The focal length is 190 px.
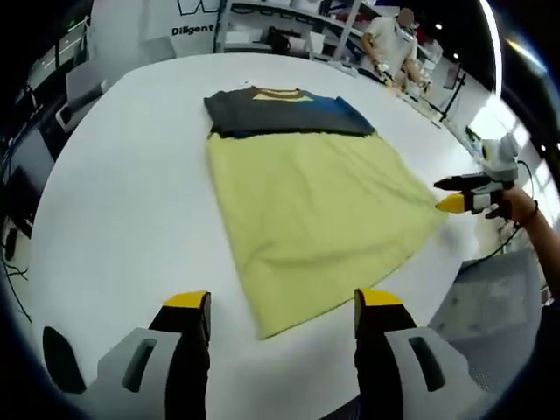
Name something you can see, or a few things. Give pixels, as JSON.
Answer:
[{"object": "white table", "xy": [114, 201]}]

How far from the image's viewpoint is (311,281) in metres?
0.15

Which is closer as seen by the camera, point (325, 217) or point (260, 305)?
point (260, 305)

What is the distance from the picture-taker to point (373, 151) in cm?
30.7

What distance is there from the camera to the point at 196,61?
524mm

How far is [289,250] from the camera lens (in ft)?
0.55

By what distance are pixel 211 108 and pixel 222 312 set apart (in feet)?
1.01

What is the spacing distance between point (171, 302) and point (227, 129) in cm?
22.5

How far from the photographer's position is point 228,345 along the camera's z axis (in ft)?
0.36

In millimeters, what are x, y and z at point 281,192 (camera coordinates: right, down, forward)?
(-3, -18, 202)

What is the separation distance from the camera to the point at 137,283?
0.12 meters

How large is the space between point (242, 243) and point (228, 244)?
1.3 cm

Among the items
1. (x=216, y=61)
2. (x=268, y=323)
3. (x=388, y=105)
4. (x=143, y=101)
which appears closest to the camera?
(x=268, y=323)

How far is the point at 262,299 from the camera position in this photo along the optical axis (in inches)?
5.43

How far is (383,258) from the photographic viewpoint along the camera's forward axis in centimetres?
18.3

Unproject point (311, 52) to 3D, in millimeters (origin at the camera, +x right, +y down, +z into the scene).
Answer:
(331, -1847, 1574)

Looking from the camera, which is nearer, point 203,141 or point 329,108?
point 203,141

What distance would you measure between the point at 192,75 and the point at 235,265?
1.873 ft
